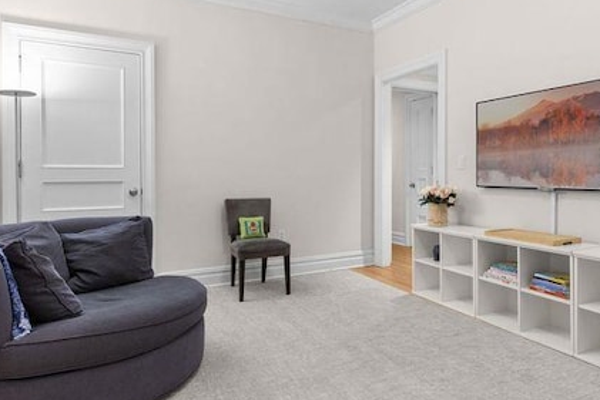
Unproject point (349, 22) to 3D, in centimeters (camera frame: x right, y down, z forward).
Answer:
(58, -204, 505)

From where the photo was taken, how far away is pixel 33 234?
2700 millimetres

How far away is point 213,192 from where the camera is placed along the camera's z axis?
456cm

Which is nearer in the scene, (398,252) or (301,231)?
(301,231)

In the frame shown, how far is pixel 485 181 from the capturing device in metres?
3.68

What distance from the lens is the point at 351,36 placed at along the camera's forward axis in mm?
5121

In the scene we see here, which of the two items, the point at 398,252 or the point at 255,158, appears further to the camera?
the point at 398,252

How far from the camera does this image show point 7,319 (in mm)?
1996

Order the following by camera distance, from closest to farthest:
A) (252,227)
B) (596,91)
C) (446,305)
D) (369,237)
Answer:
(596,91)
(446,305)
(252,227)
(369,237)

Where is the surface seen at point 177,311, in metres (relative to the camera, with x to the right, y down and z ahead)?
(-0.60, 0.55, 2.36)

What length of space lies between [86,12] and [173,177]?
1.61 m

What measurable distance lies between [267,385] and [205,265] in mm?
2253

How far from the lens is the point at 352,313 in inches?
141

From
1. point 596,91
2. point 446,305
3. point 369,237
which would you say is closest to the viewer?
point 596,91

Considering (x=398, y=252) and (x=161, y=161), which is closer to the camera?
(x=161, y=161)

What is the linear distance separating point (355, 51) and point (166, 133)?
2.34 m

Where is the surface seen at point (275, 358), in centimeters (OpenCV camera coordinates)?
(-13, 94, 279)

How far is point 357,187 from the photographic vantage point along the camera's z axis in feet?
17.2

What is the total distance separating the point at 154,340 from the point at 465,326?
6.99 feet

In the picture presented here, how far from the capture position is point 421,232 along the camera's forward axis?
4090 mm

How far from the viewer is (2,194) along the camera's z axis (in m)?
3.82

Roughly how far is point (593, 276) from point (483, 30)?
217 centimetres

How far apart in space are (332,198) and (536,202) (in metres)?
2.30
